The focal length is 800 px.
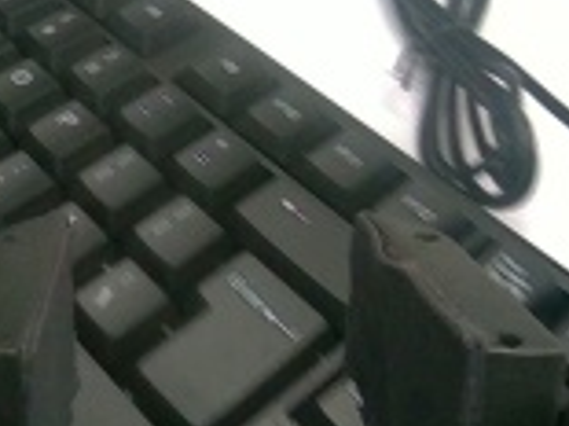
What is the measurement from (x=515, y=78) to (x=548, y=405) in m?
0.137

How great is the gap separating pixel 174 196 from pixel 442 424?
0.098m

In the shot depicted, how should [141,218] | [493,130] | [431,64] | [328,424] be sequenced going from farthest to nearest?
[431,64] > [493,130] > [141,218] > [328,424]

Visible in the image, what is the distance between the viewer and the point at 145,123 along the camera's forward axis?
0.178 metres

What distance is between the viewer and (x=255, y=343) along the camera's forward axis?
0.484 feet

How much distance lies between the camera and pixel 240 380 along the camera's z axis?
0.143 meters

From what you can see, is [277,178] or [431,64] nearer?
[277,178]

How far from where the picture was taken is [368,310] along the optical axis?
0.099 meters

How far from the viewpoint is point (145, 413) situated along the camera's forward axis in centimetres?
14.2

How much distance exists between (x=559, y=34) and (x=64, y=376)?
211mm

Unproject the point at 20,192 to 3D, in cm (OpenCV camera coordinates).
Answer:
(-5.6, -0.4, 16.2)

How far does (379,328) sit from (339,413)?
5.0 centimetres

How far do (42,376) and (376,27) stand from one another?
0.628 ft

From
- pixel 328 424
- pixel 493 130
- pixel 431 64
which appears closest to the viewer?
pixel 328 424

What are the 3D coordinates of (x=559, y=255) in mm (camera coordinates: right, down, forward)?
(63, 10, 201)

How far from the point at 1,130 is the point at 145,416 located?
0.074 metres

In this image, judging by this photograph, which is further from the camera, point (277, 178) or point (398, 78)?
point (398, 78)

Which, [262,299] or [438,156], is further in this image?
[438,156]

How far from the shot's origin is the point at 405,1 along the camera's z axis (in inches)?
9.67

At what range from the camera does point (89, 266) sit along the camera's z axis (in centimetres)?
15.4

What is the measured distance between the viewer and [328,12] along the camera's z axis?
24.9cm

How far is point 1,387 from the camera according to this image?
7.0cm

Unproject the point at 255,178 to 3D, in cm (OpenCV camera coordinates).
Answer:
(-0.7, -0.7, 17.4)
